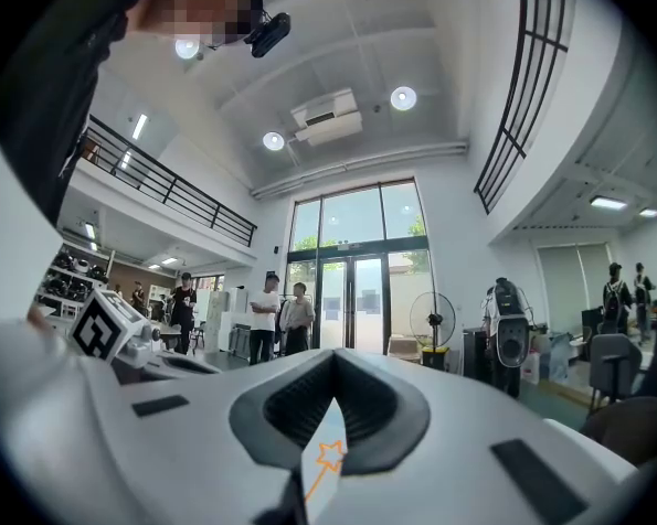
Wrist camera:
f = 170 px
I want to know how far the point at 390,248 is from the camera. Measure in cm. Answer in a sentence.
From the lens, the point at 390,248 is about 367.9 centimeters away.
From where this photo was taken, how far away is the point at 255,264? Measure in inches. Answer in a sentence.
Seen from the camera, the point at 255,264 lies at a depth of 188.4 inches.
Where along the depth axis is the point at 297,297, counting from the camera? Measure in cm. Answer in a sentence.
From where the picture was taken, the point at 297,297 is about 262.4 centimeters away.
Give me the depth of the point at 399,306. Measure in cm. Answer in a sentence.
From where the picture was taken, the point at 399,306 is about 328.3 centimeters away.
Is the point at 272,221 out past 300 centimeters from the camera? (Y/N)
Y
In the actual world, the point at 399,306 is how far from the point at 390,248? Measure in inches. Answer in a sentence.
The real-world distance between the point at 399,306 and the point at 390,248 is approximately 51.6 inches.
